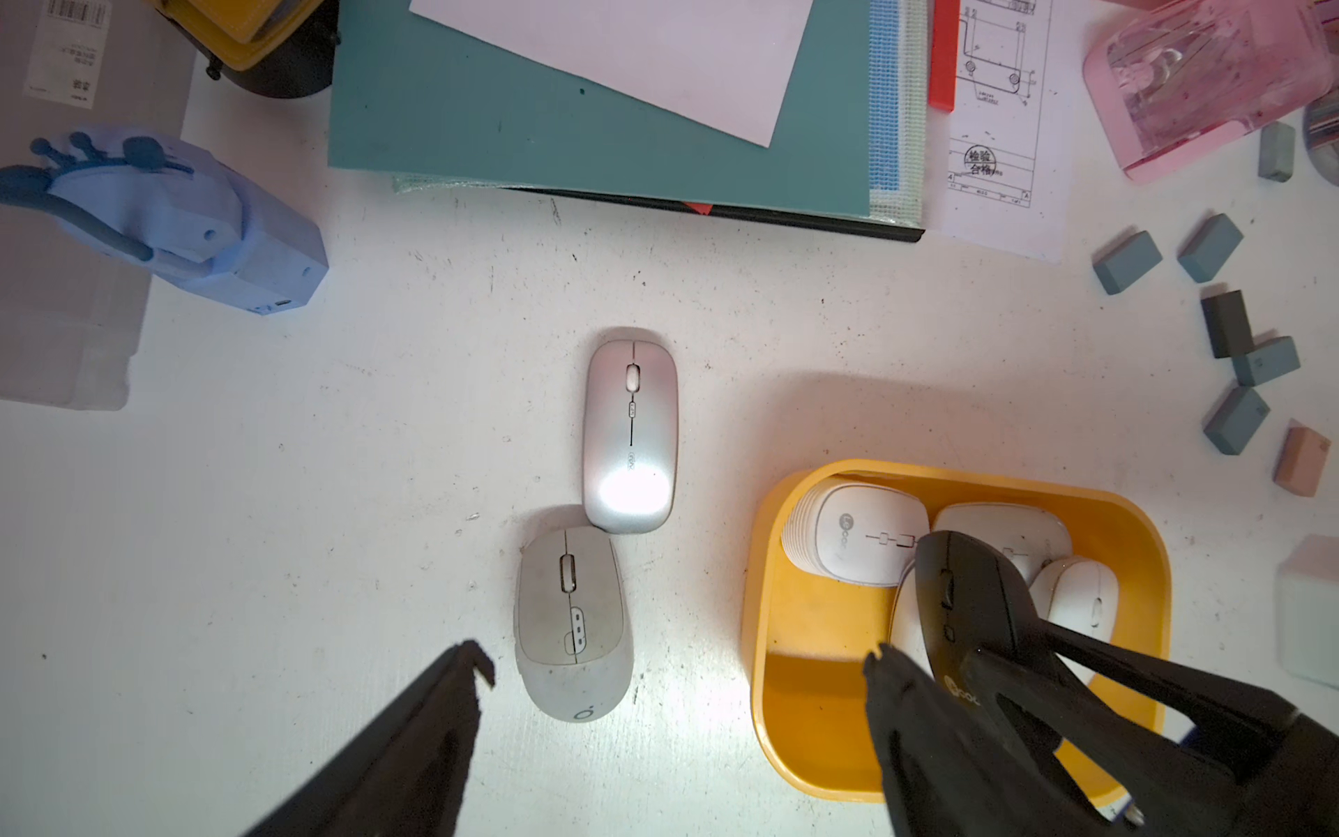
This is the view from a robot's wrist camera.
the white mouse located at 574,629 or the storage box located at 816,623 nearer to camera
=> The white mouse
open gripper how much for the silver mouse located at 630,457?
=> Roughly 5.5 cm
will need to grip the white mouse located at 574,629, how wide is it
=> Roughly 6.1 cm
